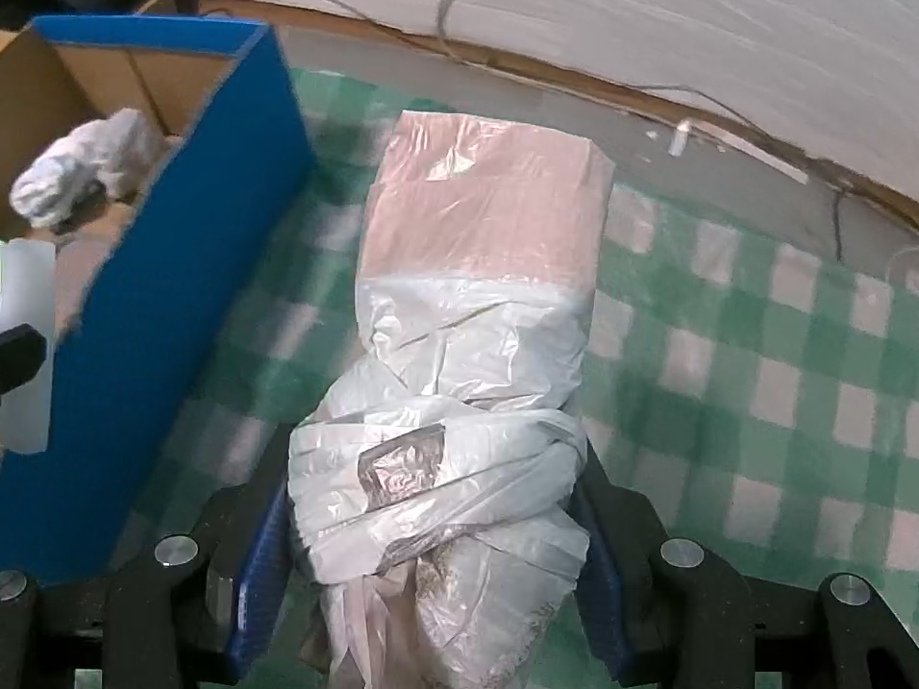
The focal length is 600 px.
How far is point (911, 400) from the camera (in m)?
0.272
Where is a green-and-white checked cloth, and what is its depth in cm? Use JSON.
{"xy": [808, 421], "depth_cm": 27.9}
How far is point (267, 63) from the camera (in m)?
0.288
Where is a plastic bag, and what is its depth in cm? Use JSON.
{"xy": [434, 468], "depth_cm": 8.5}
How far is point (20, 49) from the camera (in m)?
0.328
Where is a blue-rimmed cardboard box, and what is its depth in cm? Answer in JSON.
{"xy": [136, 342], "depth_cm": 24.2}
